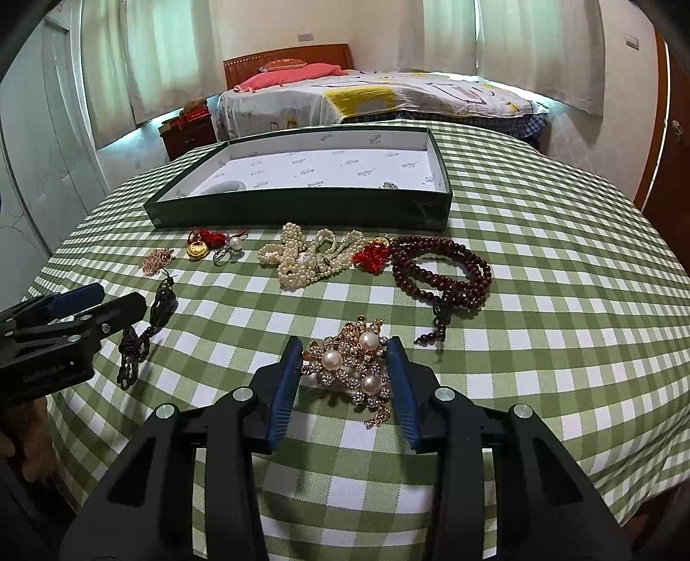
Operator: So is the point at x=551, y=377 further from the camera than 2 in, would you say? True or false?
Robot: true
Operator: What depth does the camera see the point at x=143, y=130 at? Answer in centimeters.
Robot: The depth is 160.3 cm.
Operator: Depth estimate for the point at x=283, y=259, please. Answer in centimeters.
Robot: Somewhere near 18.4 cm.
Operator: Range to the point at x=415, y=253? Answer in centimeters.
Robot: It's 18.2 cm away.
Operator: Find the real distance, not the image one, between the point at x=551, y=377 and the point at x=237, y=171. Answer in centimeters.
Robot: They're about 42.1 cm apart.
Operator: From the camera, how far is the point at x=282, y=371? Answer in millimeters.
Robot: Somewhere near 91 mm.
